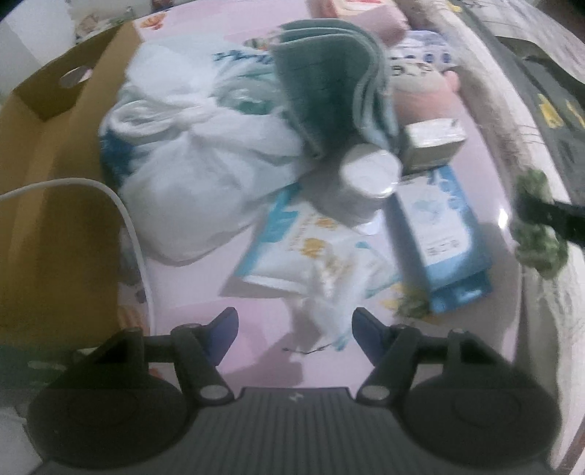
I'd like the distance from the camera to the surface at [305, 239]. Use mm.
Depth: 209 mm.
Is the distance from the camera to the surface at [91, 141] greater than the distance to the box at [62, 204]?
yes
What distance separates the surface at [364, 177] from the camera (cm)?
Roughly 20 cm.
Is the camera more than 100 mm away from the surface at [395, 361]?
no
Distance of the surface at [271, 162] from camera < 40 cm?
yes
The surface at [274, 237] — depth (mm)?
Estimated at 210 mm.
